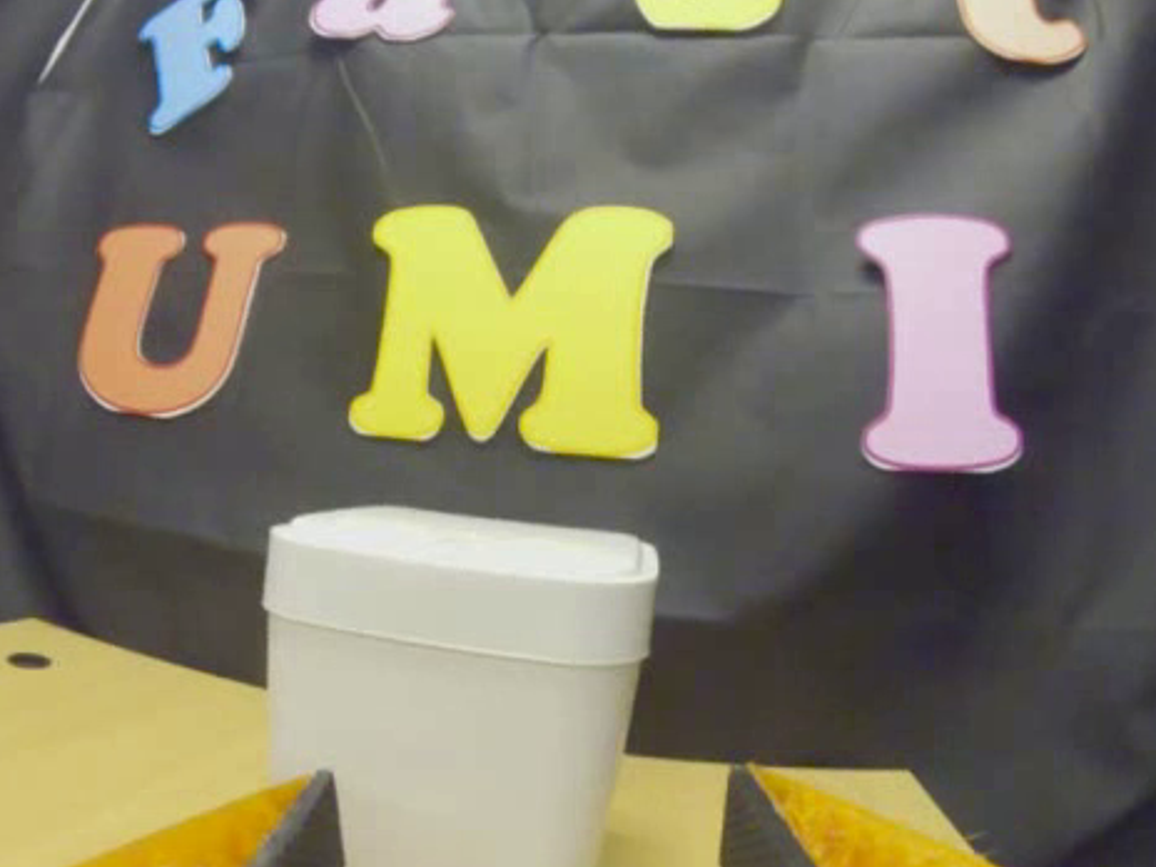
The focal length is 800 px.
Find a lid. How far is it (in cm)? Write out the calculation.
Position in the image: (387, 569)
Endpoints: (266, 558), (652, 605)
Size in the image = √((652 - 266)² + (605 - 558)²) = 389 px
Actual size ≈ 18.7 cm
Depth = focal length · actual size / size in the image = 800 · 18.7 / 389 = 38.5 cm
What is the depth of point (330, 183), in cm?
92.9
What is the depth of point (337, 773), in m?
0.37
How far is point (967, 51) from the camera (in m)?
0.73
